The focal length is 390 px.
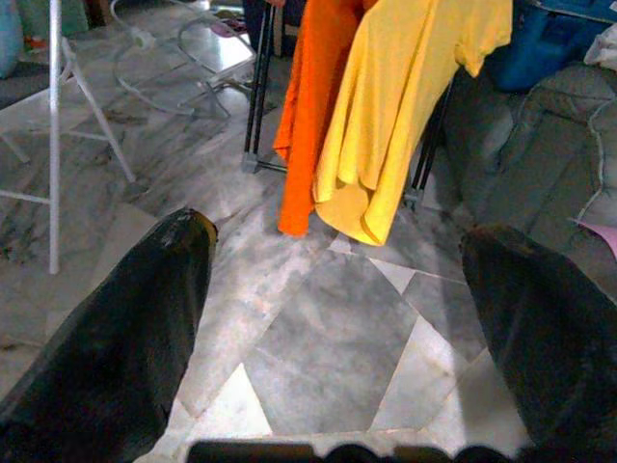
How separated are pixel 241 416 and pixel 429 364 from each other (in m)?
0.424

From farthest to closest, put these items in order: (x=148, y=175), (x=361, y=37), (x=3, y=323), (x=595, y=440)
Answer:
(x=148, y=175) > (x=3, y=323) > (x=361, y=37) > (x=595, y=440)

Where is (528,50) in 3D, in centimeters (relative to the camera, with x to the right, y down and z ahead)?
(48.8, -39.9, 86.8)

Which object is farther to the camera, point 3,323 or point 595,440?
point 3,323

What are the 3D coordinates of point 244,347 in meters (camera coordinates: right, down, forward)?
(-0.147, 0.265, 0.875)

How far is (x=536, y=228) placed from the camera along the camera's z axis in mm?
839

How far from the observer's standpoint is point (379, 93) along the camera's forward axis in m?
0.617

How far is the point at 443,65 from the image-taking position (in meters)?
0.684

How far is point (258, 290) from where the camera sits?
38.96 inches

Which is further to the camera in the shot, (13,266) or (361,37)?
(13,266)

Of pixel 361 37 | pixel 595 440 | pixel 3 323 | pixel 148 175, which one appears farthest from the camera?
pixel 148 175

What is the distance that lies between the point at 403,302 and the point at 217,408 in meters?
0.503

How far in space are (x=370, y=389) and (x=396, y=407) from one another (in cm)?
6.2

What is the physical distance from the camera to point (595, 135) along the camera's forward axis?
68.3cm

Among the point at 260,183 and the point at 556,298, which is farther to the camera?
the point at 260,183

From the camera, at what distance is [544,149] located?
834mm

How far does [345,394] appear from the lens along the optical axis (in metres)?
0.819

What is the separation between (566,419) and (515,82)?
103.3 centimetres

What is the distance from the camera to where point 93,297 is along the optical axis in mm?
68

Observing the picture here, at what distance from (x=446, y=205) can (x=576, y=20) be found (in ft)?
1.972

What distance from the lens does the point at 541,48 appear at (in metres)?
0.857

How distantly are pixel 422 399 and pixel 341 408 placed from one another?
0.174 metres

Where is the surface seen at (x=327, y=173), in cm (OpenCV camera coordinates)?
(3.1, -9.9, 69.2)
